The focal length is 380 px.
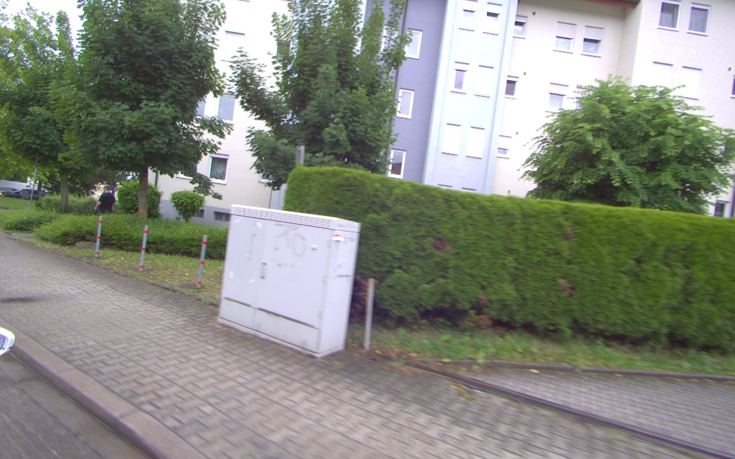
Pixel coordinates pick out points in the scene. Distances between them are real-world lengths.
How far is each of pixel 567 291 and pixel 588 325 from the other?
603 mm

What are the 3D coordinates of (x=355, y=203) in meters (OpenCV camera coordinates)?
(-0.17, -0.44, 4.73)

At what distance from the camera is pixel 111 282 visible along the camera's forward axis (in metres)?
6.61

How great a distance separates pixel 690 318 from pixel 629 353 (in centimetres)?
93

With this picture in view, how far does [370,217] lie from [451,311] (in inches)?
69.6

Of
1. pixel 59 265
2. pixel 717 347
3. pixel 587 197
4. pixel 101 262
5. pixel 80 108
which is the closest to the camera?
pixel 717 347

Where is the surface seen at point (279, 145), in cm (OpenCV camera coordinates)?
(-227, -230, 953)

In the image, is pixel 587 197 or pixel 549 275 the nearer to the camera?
pixel 549 275

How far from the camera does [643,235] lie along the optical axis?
5.02 meters

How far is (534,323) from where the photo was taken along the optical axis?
5197 millimetres

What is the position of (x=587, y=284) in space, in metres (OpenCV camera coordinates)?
(2.89, 0.57, 5.00)

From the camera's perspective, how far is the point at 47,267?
7.27 m

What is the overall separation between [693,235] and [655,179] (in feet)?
22.7

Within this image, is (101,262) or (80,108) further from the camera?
(80,108)

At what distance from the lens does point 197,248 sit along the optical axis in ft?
34.2

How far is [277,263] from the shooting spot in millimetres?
4494

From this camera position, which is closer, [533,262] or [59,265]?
[533,262]

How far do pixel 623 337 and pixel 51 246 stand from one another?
12.6m

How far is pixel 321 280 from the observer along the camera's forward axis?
4131 millimetres

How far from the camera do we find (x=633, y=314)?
16.8 ft

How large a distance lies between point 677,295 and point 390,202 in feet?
13.5

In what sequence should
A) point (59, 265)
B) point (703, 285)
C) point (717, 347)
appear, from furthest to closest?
1. point (59, 265)
2. point (717, 347)
3. point (703, 285)

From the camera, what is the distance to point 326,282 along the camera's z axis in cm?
408
